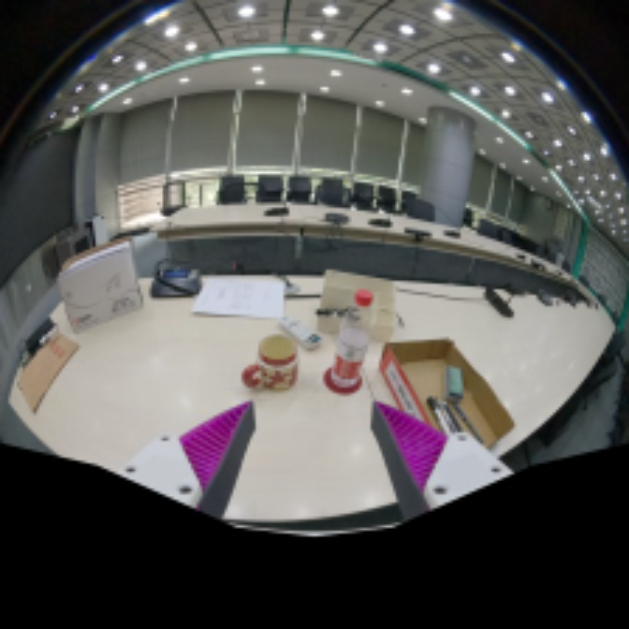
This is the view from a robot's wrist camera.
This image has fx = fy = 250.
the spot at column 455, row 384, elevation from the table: 34 mm.
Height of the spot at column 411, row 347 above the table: 52 mm.
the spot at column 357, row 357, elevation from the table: 102 mm.
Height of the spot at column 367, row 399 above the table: 0 mm.
